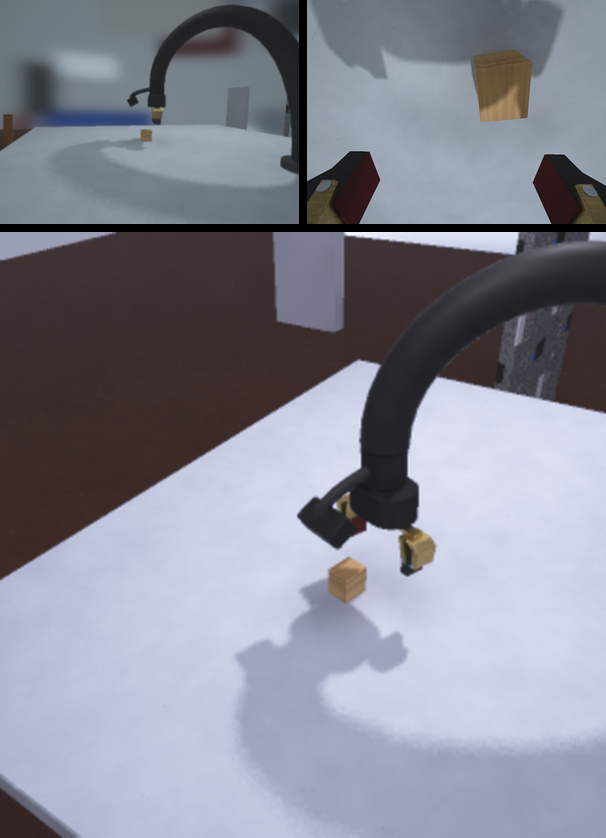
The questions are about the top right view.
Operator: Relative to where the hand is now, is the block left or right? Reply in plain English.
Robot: From what I can see, right.
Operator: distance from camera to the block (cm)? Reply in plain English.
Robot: It's about 8.8 cm away.
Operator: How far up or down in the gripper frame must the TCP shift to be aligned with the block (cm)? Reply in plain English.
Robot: Approximately 3.7 cm up.
